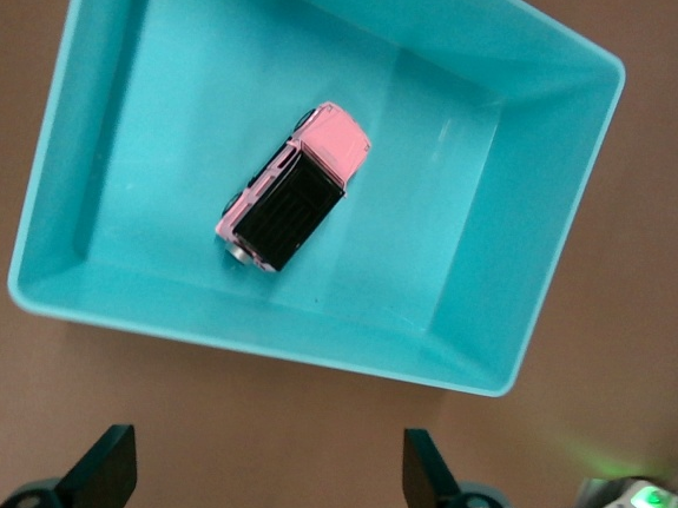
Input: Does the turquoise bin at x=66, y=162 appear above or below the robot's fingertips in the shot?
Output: above
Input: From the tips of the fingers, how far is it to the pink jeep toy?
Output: 186 millimeters
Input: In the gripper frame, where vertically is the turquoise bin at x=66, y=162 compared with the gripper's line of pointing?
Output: up 108 millimeters
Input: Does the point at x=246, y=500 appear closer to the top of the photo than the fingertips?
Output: no
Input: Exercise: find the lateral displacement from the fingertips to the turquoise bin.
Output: left 114 millimeters
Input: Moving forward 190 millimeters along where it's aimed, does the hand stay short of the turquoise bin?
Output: no
